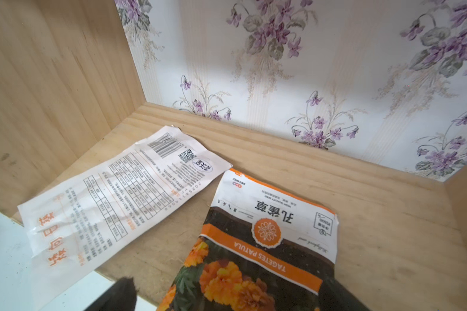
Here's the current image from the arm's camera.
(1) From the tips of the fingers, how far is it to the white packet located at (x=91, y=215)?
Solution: 14.5 centimeters
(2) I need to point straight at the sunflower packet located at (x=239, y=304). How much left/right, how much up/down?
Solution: 1.1 centimeters right, then 4.4 centimeters down
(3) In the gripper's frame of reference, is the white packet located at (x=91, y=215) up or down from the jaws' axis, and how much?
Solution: 2.1 centimeters down
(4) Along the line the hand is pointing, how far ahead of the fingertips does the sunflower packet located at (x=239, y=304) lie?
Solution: 2.1 centimeters
